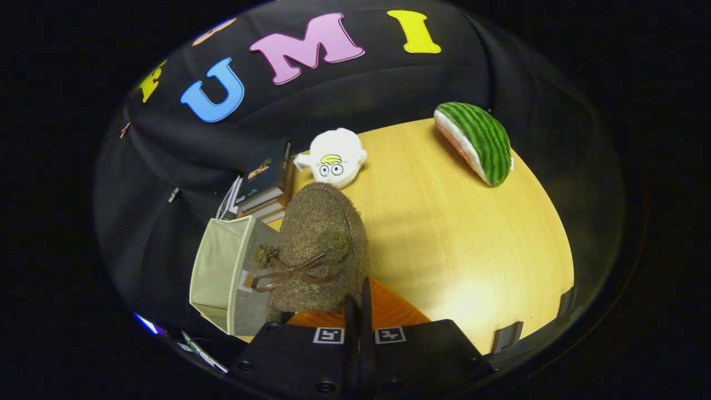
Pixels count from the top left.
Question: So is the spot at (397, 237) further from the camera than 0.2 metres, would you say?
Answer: yes

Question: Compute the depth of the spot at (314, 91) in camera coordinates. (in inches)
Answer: Maybe 21 inches.

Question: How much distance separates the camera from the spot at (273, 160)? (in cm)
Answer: I'd say 49 centimetres.

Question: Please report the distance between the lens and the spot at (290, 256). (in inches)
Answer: Around 5 inches.

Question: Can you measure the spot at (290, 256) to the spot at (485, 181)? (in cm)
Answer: Roughly 40 centimetres in a straight line.

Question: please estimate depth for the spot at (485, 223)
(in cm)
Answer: Maybe 30 centimetres.

